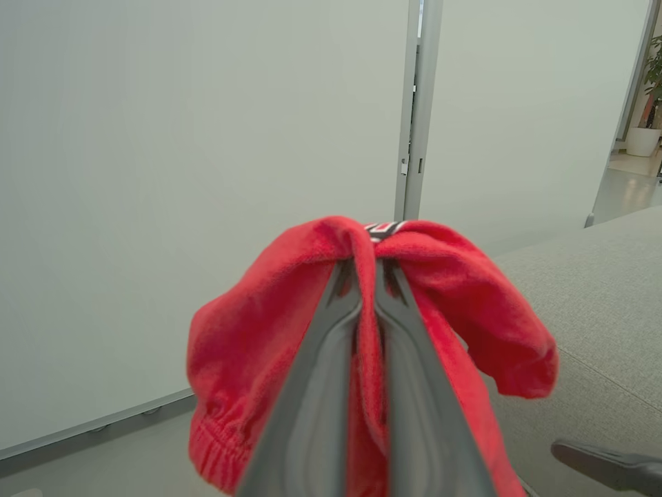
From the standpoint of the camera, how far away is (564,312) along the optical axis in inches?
18.33

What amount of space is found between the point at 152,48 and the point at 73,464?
2.359ft

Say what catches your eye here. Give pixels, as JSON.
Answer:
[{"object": "clothing", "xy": [246, 358]}]

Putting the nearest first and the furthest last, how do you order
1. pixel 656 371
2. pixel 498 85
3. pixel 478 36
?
pixel 656 371, pixel 478 36, pixel 498 85

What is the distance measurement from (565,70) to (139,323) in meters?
1.233

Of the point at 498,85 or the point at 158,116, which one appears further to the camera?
the point at 498,85

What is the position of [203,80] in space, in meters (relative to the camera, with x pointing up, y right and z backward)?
(0.253, -0.190, -0.508)

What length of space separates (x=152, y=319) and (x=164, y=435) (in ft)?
0.831

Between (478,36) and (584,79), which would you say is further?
(584,79)

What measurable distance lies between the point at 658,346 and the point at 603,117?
1.057 meters

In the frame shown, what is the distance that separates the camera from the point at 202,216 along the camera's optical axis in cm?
58.6

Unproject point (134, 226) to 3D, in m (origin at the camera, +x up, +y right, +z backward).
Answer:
(0.035, -0.304, -0.542)

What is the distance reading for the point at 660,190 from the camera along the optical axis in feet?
9.718

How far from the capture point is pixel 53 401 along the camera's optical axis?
58.1cm

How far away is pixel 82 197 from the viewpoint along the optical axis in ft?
1.625

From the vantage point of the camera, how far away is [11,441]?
22.50 inches

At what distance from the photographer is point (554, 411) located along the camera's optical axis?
41.4 centimetres

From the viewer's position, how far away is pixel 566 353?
0.422m
